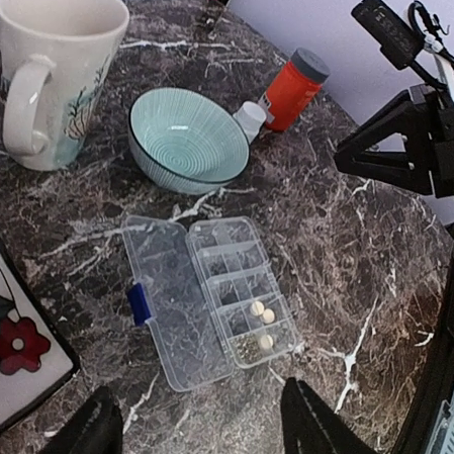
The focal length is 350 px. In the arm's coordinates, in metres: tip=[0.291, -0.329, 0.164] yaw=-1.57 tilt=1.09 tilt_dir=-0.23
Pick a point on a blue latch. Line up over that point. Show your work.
Blue latch: at (137, 293)
Spot straight below the gripper: (112, 415)
Error right in the picture ≈ 0.003 m
Error up in the picture ≈ 0.078 m
Picture right, in the arm's axes = (cos(yaw), sin(yaw)) = (cos(-1.57), sin(-1.57)) = (0.001, -1.000)
Picture up, in the arm's axes = (-sin(yaw), cos(yaw)) = (1.000, 0.001)
Move = error right * picture right + error up * picture up = 0.003 * (0.001, -1.000) + 0.078 * (1.000, 0.001) = (0.078, -0.003) m
New position = tip + move = (0.291, -0.329) + (0.078, -0.003) = (0.369, -0.332) m
Length of the move = sqrt(0.078^2 + (-0.003)^2) = 0.078 m
Lined up before moving (within 0.02 m)? 0.078 >= 0.02, so no
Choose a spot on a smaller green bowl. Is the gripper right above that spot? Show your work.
Smaller green bowl: at (188, 145)
Spot straight below the gripper: (112, 415)
Error right in the picture ≈ 0.042 m
Error up in the picture ≈ 0.246 m
Picture right, in the arm's axes = (cos(yaw), sin(yaw)) = (cos(-1.57), sin(-1.57)) = (0.001, -1.000)
Picture up, in the arm's axes = (-sin(yaw), cos(yaw)) = (1.000, 0.001)
Move = error right * picture right + error up * picture up = 0.042 * (0.001, -1.000) + 0.246 * (1.000, 0.001) = (0.246, -0.042) m
New position = tip + move = (0.291, -0.329) + (0.246, -0.042) = (0.537, -0.371) m
Length of the move = sqrt(0.246^2 + (-0.042)^2) = 0.250 m
Lined up (within 0.02 m)? 0.250 >= 0.02, so no
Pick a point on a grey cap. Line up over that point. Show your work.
Grey cap: at (307, 63)
Spot straight below the gripper: (112, 415)
Error right in the picture ≈ 0.152 m
Error up in the picture ≈ 0.345 m
Picture right, in the arm's axes = (cos(yaw), sin(yaw)) = (cos(-1.57), sin(-1.57)) = (0.001, -1.000)
Picture up, in the arm's axes = (-sin(yaw), cos(yaw)) = (1.000, 0.001)
Move = error right * picture right + error up * picture up = 0.152 * (0.001, -1.000) + 0.345 * (1.000, 0.001) = (0.345, -0.152) m
New position = tip + move = (0.291, -0.329) + (0.345, -0.152) = (0.636, -0.481) m
Length of the move = sqrt(0.345^2 + (-0.152)^2) = 0.377 m
Lined up before moving (within 0.02 m)? 0.377 >= 0.02, so no
